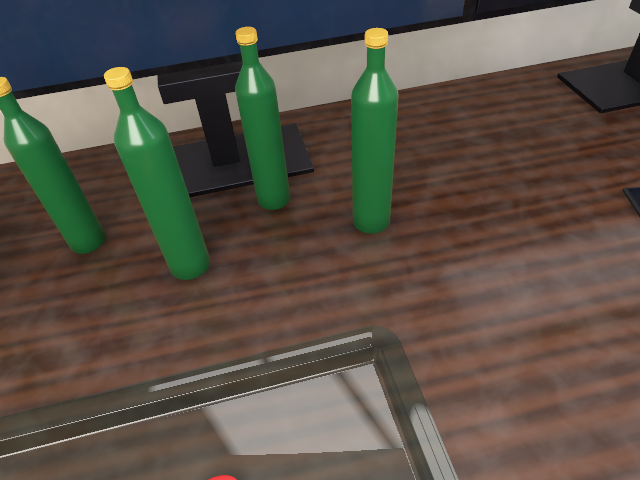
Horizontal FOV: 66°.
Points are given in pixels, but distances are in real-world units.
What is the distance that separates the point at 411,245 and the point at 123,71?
0.550 meters

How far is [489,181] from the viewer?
1.013m

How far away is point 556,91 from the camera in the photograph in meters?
1.228

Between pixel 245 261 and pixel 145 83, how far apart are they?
3.843 feet

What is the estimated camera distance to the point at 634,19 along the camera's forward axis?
2.098 metres

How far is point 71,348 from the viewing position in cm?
79.4

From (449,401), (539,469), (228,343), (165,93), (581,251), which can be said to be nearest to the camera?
(539,469)

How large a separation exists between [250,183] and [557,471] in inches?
29.15

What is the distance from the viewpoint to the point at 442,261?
0.875 metres

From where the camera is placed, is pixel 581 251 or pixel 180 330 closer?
pixel 180 330

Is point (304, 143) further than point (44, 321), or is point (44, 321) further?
point (304, 143)

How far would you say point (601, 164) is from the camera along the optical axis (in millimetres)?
1029

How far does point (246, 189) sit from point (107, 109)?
3.476 ft

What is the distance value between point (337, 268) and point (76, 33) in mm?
597

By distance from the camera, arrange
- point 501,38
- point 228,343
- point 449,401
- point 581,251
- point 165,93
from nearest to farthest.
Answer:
point 449,401, point 228,343, point 581,251, point 165,93, point 501,38

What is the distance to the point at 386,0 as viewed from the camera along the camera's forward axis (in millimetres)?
919

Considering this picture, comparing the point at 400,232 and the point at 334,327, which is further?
the point at 400,232

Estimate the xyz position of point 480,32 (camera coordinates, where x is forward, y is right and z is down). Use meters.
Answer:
(1.961, 0.640, -0.827)

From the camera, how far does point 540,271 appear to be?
2.779ft

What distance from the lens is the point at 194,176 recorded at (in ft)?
3.471

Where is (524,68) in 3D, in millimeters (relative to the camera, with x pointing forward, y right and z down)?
(1313, 546, -458)

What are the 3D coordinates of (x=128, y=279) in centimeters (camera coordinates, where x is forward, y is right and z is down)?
(88.7, -34.5, 7.1)

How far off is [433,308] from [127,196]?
67.3 centimetres
